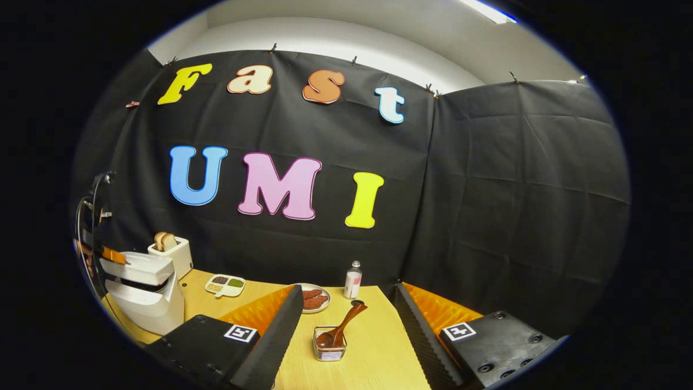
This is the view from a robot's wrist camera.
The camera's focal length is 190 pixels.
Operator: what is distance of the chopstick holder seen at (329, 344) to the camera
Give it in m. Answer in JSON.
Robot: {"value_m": 0.33}
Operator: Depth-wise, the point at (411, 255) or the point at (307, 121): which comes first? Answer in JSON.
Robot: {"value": "point at (307, 121)"}
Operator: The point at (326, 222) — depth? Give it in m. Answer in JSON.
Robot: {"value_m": 0.90}
